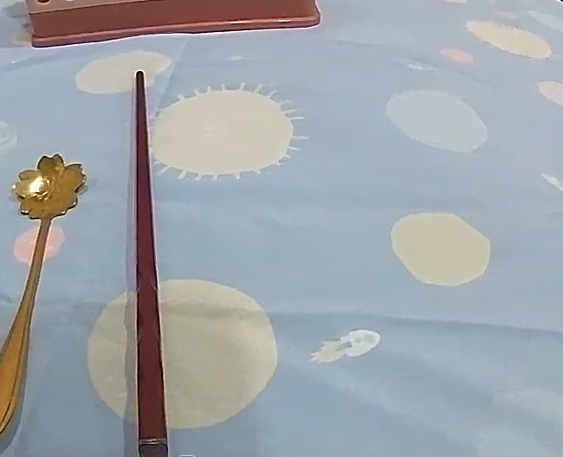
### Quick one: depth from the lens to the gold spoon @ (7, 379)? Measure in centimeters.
13.1 centimeters.

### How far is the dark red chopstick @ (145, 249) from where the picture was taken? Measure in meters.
0.166 meters.

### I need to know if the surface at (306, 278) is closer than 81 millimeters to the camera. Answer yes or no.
No.

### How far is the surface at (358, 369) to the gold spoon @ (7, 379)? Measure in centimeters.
9.8 centimeters.

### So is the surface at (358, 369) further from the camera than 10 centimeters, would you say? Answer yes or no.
Yes.

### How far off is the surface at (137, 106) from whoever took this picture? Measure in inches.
9.2 inches.

